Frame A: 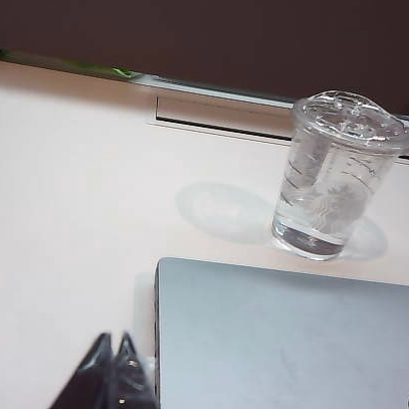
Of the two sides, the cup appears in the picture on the right.
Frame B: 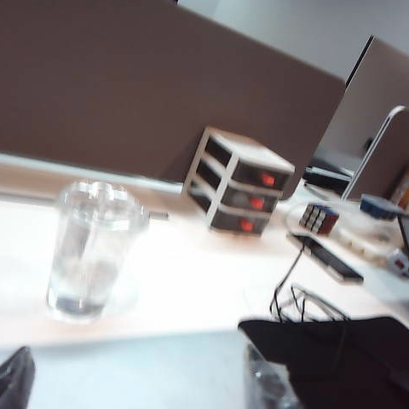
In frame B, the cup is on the left.
